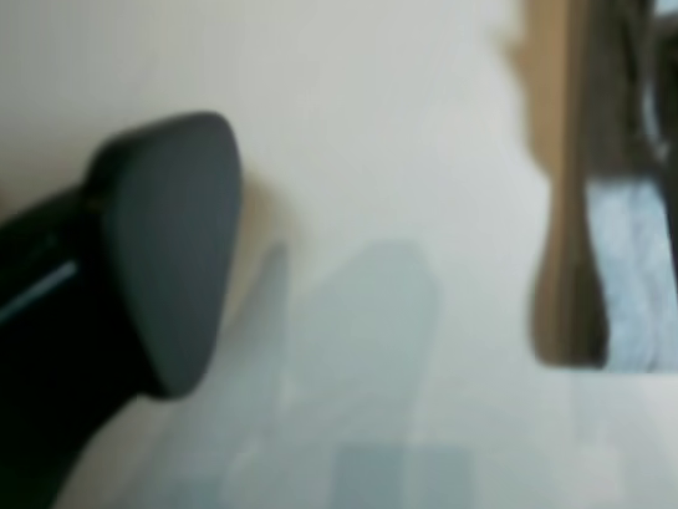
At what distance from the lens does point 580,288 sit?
18.2cm

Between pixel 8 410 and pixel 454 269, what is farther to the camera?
pixel 454 269

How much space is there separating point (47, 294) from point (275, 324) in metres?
0.114

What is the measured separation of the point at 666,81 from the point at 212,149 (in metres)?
0.118

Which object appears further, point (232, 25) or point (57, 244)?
point (232, 25)

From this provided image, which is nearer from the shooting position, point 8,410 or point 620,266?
point 8,410

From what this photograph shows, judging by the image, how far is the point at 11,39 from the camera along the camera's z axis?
18.8cm

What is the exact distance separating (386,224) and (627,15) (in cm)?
8.7

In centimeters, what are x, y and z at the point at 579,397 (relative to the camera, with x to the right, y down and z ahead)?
(6.7, 4.0, 18.3)

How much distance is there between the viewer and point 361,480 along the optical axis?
0.610ft

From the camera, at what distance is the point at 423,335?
0.185 meters

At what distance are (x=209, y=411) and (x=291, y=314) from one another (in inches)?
1.25

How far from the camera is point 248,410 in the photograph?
18.7 cm

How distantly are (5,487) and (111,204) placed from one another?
30mm

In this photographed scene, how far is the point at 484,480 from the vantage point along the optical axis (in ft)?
0.605

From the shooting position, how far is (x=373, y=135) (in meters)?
0.184

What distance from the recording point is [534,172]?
0.598ft

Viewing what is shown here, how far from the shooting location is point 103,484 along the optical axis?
189 millimetres

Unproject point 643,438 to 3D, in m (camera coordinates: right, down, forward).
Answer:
(0.085, 0.052, 0.182)

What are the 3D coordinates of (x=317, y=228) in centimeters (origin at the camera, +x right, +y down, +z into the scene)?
(-0.5, -0.7, 18.5)

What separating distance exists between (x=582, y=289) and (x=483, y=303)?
29 millimetres
